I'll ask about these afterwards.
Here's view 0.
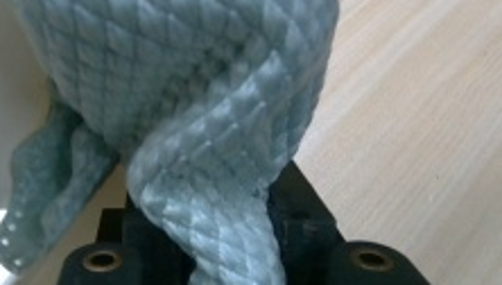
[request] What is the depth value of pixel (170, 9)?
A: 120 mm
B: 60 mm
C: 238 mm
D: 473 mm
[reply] B: 60 mm
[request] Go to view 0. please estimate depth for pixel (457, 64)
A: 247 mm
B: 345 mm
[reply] A: 247 mm
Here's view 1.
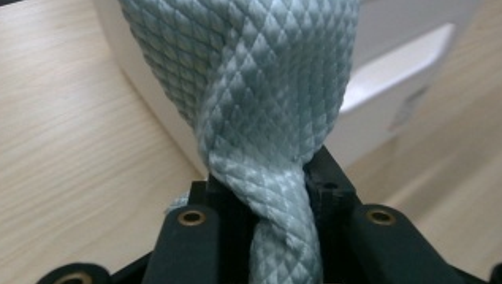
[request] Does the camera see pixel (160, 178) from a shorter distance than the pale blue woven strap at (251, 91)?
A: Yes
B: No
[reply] B: No
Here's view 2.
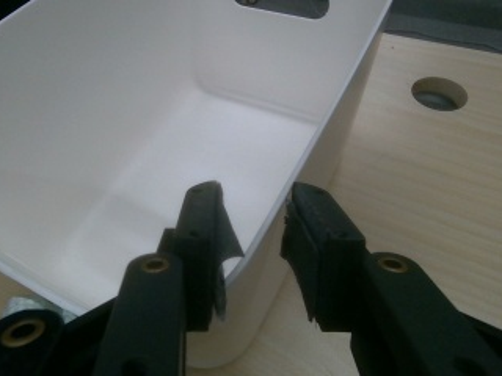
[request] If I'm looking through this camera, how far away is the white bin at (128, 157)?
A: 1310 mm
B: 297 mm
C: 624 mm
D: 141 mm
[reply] B: 297 mm
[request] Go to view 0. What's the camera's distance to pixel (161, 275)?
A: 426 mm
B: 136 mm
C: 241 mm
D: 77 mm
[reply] D: 77 mm
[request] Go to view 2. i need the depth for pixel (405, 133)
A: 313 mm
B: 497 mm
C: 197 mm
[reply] A: 313 mm
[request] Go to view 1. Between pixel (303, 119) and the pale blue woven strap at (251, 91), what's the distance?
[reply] 16 mm
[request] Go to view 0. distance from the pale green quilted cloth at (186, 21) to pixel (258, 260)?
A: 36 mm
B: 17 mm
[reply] A: 36 mm
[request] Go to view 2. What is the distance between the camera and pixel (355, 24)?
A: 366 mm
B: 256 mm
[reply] B: 256 mm
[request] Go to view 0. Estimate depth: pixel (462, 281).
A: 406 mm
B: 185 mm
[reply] B: 185 mm
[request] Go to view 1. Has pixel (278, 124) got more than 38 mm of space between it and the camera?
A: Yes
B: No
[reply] A: Yes
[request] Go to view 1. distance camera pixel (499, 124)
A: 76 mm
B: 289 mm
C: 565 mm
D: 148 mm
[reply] B: 289 mm
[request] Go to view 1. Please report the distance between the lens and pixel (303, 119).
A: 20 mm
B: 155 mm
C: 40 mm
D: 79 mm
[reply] D: 79 mm
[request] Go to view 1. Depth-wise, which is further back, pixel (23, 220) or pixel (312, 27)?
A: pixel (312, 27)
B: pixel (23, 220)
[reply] B: pixel (23, 220)
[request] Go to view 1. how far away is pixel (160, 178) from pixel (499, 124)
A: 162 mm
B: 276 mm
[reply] B: 276 mm
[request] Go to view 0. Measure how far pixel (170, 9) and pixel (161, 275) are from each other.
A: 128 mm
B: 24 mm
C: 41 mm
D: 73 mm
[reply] C: 41 mm
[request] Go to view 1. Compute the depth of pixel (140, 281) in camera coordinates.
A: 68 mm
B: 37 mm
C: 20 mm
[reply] A: 68 mm
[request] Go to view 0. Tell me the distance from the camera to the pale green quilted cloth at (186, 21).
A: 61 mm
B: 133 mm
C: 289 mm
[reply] A: 61 mm
